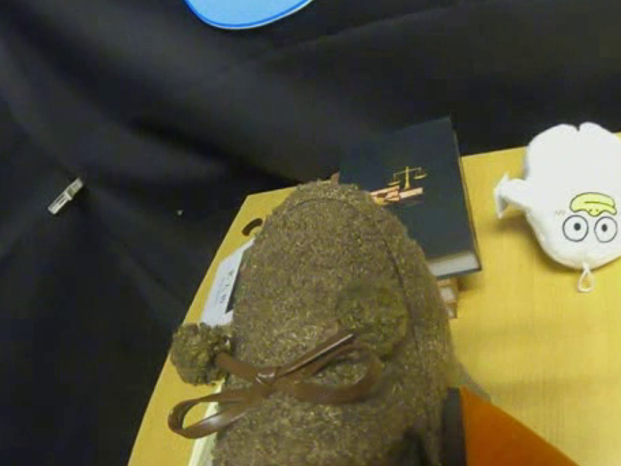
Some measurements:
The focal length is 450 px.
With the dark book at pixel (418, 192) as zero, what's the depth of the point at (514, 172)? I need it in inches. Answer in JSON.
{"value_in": 4.5}
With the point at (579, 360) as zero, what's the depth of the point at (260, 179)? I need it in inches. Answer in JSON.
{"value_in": 22.3}
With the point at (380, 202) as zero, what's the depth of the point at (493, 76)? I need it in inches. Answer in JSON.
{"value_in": 4.9}
